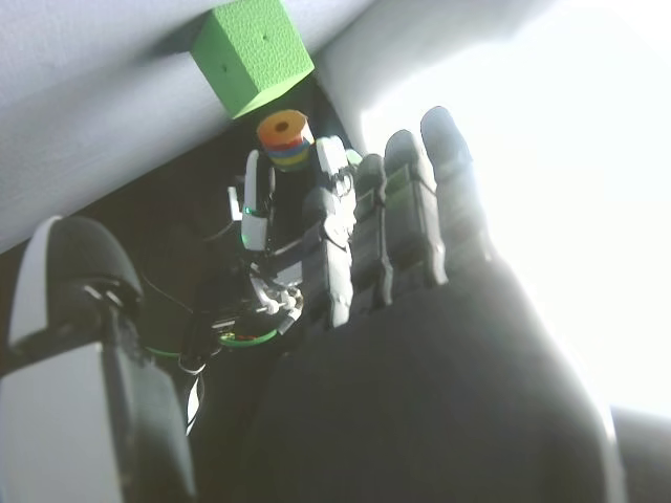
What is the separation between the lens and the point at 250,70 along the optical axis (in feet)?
0.848

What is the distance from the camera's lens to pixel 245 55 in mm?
257
